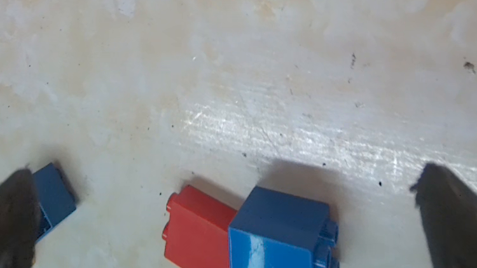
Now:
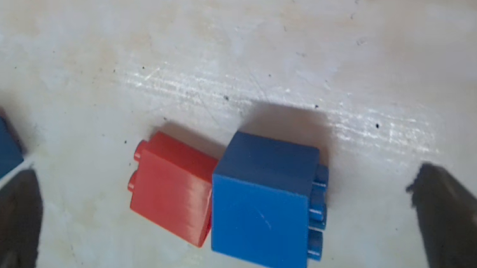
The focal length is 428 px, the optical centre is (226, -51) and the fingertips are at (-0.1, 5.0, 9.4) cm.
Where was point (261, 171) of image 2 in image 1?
[274, 222]
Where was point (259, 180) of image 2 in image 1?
[269, 232]
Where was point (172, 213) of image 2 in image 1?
[200, 261]
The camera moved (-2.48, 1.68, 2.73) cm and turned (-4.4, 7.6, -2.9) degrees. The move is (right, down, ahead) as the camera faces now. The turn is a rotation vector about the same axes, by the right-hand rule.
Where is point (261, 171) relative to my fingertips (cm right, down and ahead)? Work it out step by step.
Same point in image 1: (274, 222)
Lens distortion: small
With the camera's turn undone = (274, 222) rotated by (4.4, -7.6, 2.9) degrees = (204, 177)
Shift in x = 204 - 261 = -57 px
Pixels from centre = 204 - 226 = -22 px
Depth = (focal length · move right - pixels from centre · move ahead) / shift = (428 · (-2.48) - (-22) · 2.73) / (-57) = (-1061.44 - (-60.06)) / (-57) = -1001.38 / (-57) = 17.6 cm
Right of the camera ≈ 1.5 cm
Down from the camera ≈ 8.5 cm
Offset = (right, down, depth) - fingertips = (1.5, 8.5, 17.6) - (-0.1, 5.0, 9.4) = (1.6, 3.5, 8.2) cm
Would the fingertips close on that exact spot? no
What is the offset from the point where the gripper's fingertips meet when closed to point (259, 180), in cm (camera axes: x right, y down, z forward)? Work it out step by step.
Same point in image 1: (269, 232)
Lens distortion: small
With the camera's turn undone = (269, 232) rotated by (4.4, -7.6, 2.9) degrees = (199, 187)
Shift in x = 199 - 259 = -60 px
Pixels from centre = 199 - 226 = -27 px
Depth = (focal length · move right - pixels from centre · move ahead) / shift = (428 · (-2.48) - (-27) · 2.73) / (-60) = (-1061.44 - (-73.71)) / (-60) = -987.73 / (-60) = 16.5 cm
Right of the camera ≈ 1.3 cm
Down from the camera ≈ 8.4 cm
Offset = (right, down, depth) - fingertips = (1.3, 8.4, 16.5) - (-0.1, 5.0, 9.4) = (1.4, 3.4, 7.1) cm
Would the fingertips close on that exact spot? no
